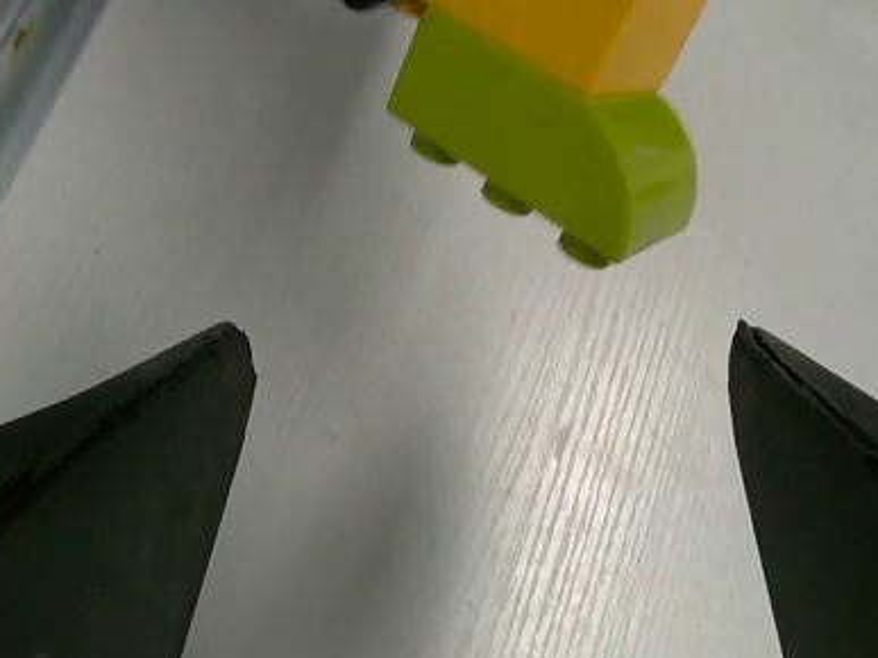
Q1. Calling sorted(objects, key=lambda o: o.y) on pixel coordinates with y pointing down, which is first, the chunky lime plastic brick at (604, 166) or the yellow brick at (584, 7)?
A1. The yellow brick.

Q2. Cropping away the half of the image without the yellow brick at (584, 7), which half would be kept, right or left?
A2. Right.

Q3. The chunky lime plastic brick at (604, 166) lands on which side, right or left, if the image is flipped top-to-bottom?
A3. Right.

